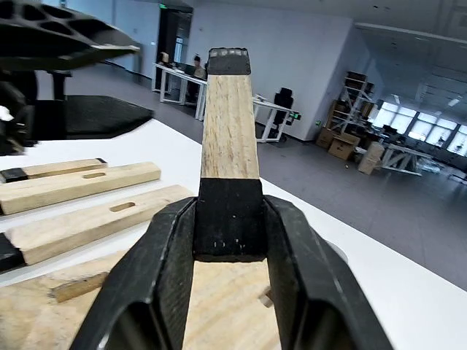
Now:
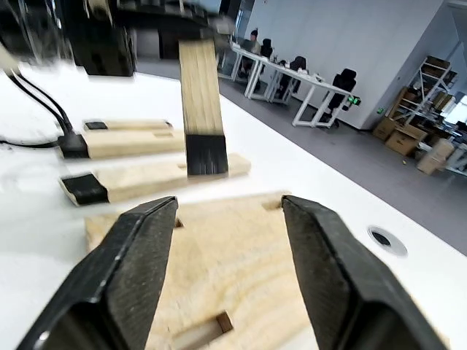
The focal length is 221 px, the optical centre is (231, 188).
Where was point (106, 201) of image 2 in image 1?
[23, 265]
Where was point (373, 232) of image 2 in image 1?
hidden
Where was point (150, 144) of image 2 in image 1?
[79, 188]
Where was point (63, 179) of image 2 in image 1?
out of view
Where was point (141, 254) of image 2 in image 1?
on the gripper
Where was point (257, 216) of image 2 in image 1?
hidden
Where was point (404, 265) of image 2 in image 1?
hidden
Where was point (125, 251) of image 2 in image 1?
on the gripper
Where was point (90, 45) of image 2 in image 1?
out of view
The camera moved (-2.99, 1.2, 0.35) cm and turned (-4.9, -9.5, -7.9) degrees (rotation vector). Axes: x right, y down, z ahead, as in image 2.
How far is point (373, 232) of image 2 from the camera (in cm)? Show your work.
Same point in image 1: hidden, so can't triangulate
Estimated depth ≈ 32.7 cm
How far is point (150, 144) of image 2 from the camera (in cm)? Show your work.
Same point in image 1: (79, 188)
Lens distortion: small
Corrected for the turn = (79, 188) rotated by (4.9, 9.5, 7.9) degrees = (129, 153)
Shift in x = 129 − 150 = -21 px
Pixels from centre = 129 − 231 = -102 px
Depth = (focal length × move right − pixels from centre × move ahead) / shift = (221 × (-2.99) − (-102) × 0.35) / (-21) = (-660.79 − (-35.7)) / (-21) = -625.09 / (-21) = 29.8 cm
